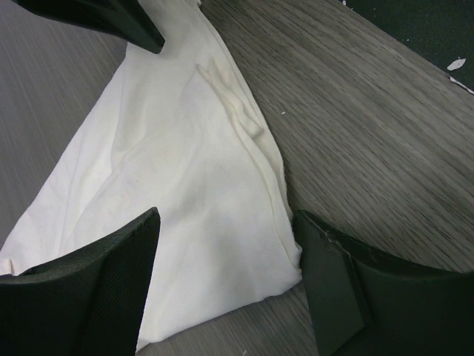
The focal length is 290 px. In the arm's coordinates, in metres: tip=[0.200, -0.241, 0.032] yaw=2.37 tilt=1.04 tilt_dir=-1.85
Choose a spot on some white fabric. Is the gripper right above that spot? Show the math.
White fabric: at (175, 139)
Spot straight below the gripper: (252, 211)
Offset right in the image ≈ -0.062 m
Offset up in the image ≈ 0.045 m
Image right, in the arm's axes = (cos(yaw), sin(yaw)) = (cos(2.37), sin(2.37)) = (-0.717, 0.697)
Image up, in the arm's axes = (-sin(yaw), cos(yaw)) = (-0.697, -0.717)
Move = offset right × image right + offset up × image up = -0.062 × (-0.717, 0.697) + 0.045 × (-0.697, -0.717) = (0.013, -0.075) m
New position = tip + move = (0.200, -0.241) + (0.013, -0.075) = (0.213, -0.316) m
Length of the move = √(0.013² + (-0.075)²) = 0.076 m
Lined up (within 0.02 m)? 0.076 ≥ 0.02, so no
